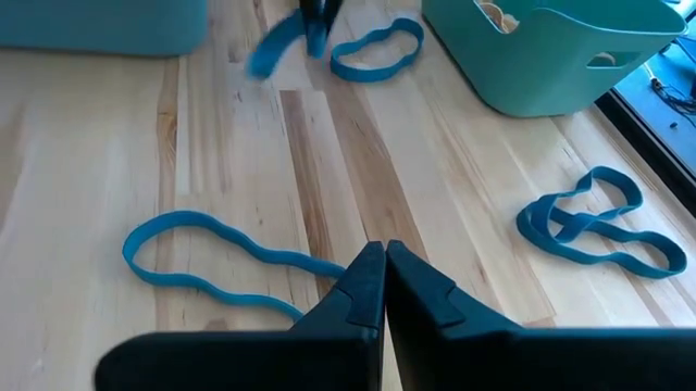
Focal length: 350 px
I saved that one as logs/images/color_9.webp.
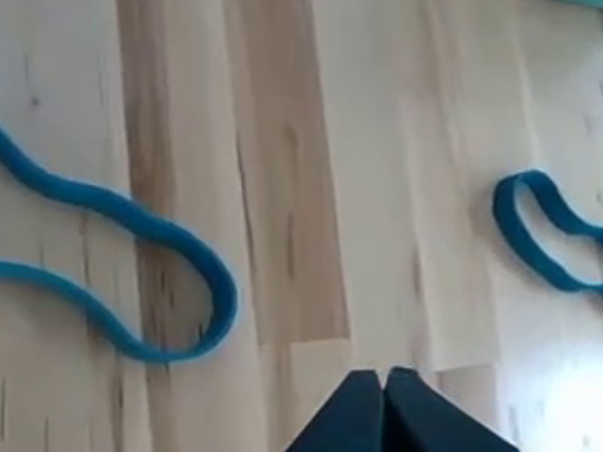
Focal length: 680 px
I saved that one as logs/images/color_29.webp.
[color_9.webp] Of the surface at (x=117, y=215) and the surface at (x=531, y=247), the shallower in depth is the surface at (x=117, y=215).
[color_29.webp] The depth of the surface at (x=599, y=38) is 427 mm.
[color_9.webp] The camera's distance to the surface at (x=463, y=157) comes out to 339 mm.
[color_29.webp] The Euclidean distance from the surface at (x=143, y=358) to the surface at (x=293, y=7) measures 165 mm.
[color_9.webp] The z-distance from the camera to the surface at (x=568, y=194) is 320 mm.
